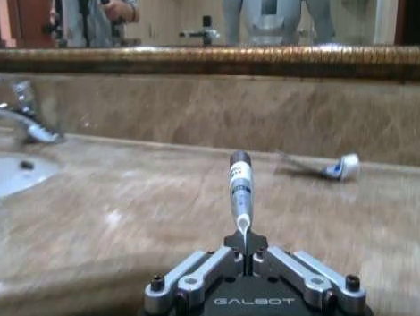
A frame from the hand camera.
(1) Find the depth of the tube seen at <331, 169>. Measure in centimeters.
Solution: Its depth is about 52.0 centimeters.
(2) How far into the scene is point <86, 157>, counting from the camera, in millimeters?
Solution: The depth is 689 millimeters.
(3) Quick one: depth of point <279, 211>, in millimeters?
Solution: It's roughly 426 millimeters from the lens.
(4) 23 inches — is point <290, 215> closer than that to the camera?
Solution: yes
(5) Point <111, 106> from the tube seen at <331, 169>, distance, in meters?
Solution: roughly 0.552 meters
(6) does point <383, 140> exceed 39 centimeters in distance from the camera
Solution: yes
